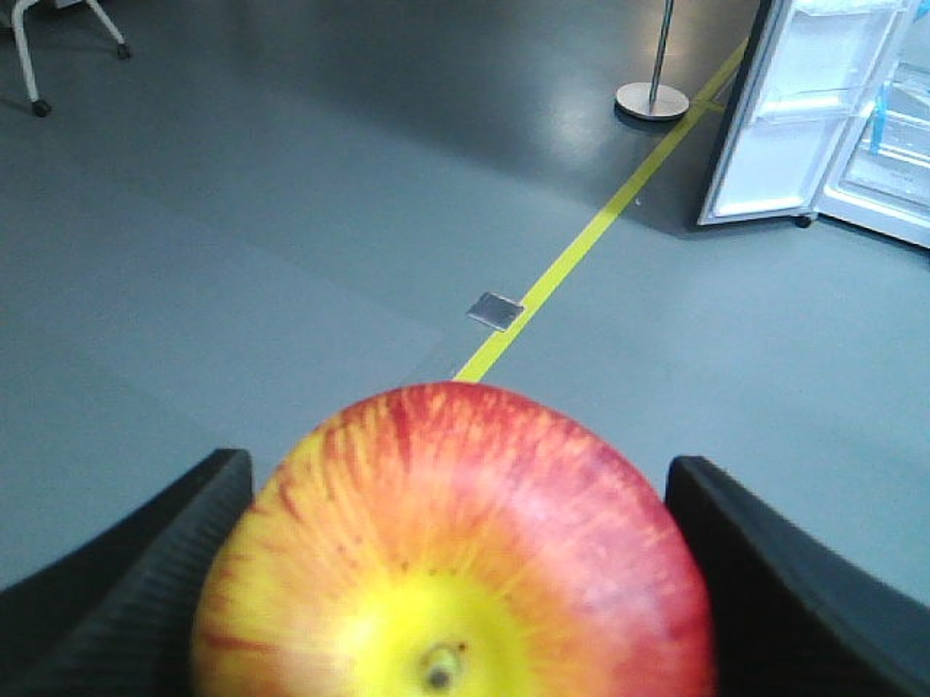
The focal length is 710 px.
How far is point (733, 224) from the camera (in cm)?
217.6
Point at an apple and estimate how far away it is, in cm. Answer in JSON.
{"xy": [451, 543], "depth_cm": 9.1}
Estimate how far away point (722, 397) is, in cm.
166.5
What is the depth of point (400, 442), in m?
0.10
